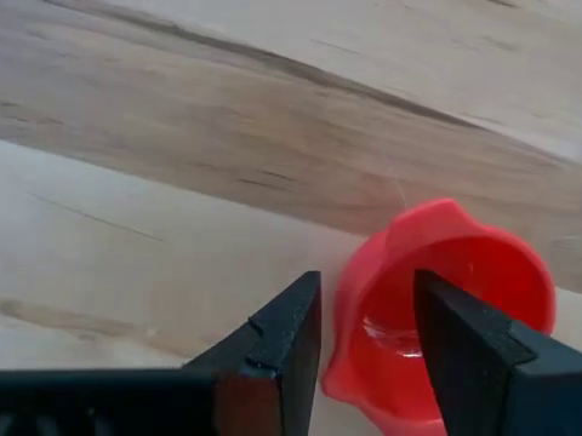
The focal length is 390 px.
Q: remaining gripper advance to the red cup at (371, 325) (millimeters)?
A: 12
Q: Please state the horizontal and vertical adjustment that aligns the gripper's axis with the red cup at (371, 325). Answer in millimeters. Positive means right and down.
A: [2, 21]
